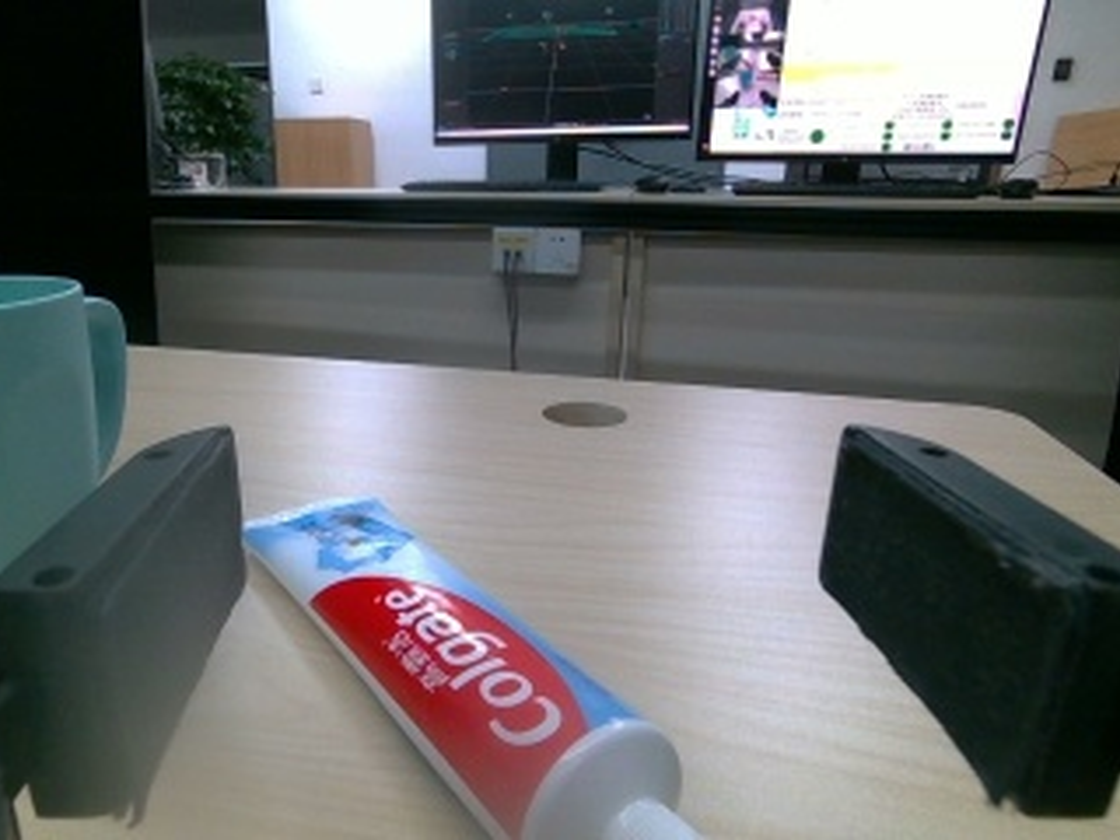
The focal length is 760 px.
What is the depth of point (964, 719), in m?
0.07
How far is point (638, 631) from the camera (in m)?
0.23
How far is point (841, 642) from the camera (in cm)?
22.6
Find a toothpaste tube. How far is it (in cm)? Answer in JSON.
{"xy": [558, 764], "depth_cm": 13.6}
